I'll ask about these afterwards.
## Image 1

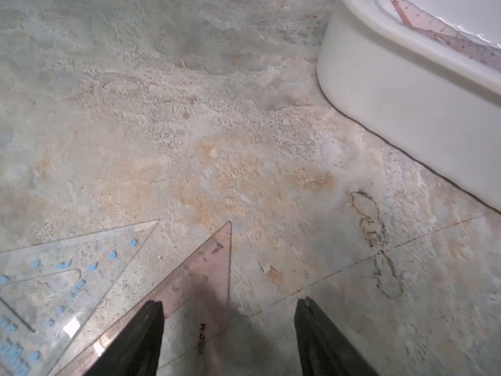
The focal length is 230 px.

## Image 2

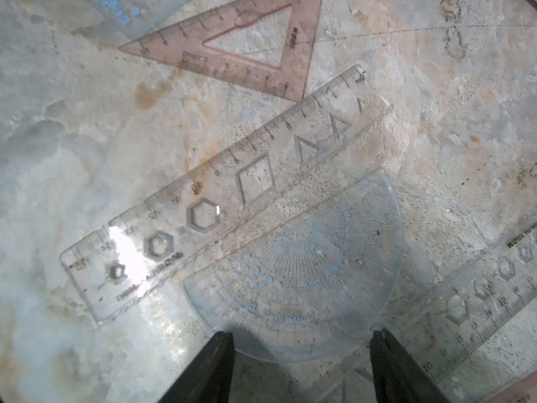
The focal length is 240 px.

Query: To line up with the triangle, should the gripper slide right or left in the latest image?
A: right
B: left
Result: B
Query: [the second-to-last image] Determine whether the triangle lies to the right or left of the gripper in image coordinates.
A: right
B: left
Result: B
